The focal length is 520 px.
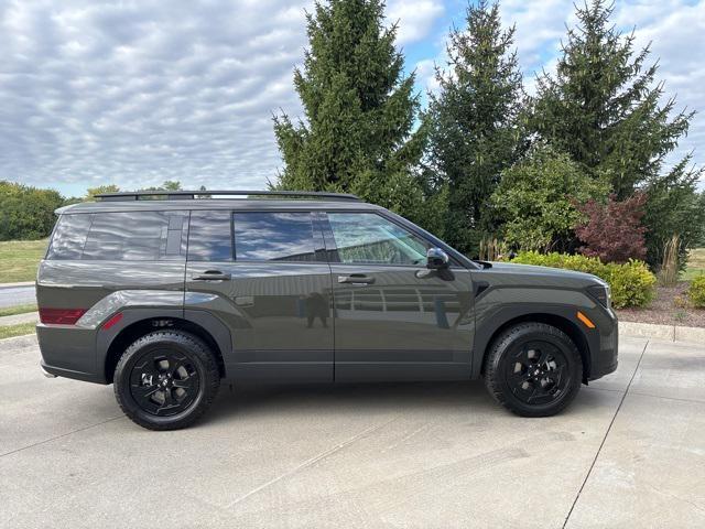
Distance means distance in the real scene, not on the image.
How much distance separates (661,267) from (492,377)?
10.2 metres

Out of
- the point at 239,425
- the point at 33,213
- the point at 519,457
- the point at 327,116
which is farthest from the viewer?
the point at 33,213

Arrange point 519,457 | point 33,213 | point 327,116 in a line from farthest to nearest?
point 33,213 → point 327,116 → point 519,457

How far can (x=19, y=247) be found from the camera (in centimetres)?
3944

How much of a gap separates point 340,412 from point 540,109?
12.3 meters

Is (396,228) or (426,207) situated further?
(426,207)

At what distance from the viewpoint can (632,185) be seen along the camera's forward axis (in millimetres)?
13711

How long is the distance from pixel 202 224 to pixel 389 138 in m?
8.65

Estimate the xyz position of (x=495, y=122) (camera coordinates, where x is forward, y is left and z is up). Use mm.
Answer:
(14930, -4075, 4044)

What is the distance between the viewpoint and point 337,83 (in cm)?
1141

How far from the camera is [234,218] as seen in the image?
4.34 meters

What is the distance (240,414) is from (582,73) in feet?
42.6

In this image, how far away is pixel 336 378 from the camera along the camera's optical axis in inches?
167

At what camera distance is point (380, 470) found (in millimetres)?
3385

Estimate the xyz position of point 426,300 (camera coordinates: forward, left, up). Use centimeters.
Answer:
(419, -60, -29)

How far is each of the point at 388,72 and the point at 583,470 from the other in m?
10.8

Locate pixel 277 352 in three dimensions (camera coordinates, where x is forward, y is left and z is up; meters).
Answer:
(4.18, 0.60, -0.70)

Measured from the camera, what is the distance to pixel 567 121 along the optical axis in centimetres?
1400

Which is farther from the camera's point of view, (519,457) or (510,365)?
(510,365)

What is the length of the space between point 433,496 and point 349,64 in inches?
429

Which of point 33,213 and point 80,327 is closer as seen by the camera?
point 80,327

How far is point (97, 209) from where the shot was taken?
4309 millimetres

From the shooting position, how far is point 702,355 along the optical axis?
6.37 meters
